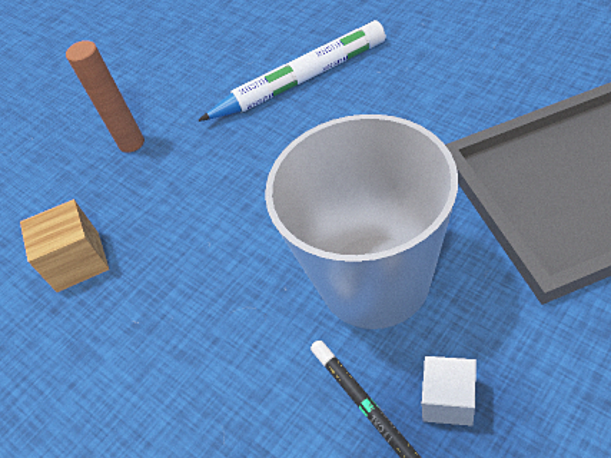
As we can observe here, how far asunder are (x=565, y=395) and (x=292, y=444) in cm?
12.9

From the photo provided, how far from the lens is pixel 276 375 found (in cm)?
31.7

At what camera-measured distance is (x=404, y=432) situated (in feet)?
0.944

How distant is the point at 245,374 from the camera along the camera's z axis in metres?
0.320

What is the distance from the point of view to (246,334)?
1.097 ft

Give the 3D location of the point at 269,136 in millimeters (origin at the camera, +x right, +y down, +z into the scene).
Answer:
(-23, -61, 423)

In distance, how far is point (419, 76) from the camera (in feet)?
1.425

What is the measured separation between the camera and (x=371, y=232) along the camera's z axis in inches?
13.84

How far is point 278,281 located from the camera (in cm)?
35.1

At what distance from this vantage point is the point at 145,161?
0.428 metres

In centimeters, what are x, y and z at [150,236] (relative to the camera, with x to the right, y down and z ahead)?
(-9.2, 0.5, 38.7)
